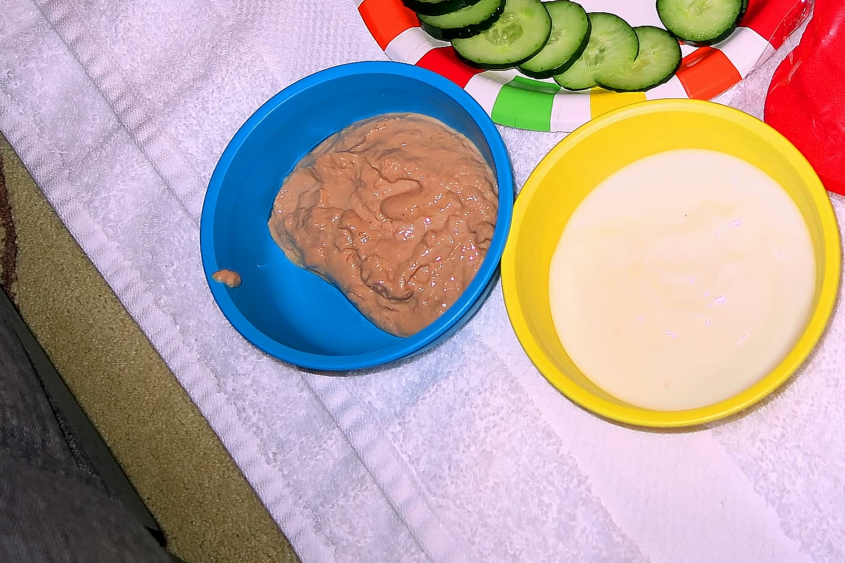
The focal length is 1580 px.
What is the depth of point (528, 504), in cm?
71.7
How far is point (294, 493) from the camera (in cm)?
74.3
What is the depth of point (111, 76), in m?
0.824
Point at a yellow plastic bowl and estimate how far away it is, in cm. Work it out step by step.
Pixel: (610, 158)
Endpoints: (512, 319), (802, 158)
Apparent size = sqrt((802 - 512)**2 + (319 - 158)**2) = 332 px
Real size ~ 14.6 cm
Distance = focal length * real size / apparent size = 1580 * 14.6 / 332 = 69.5 cm
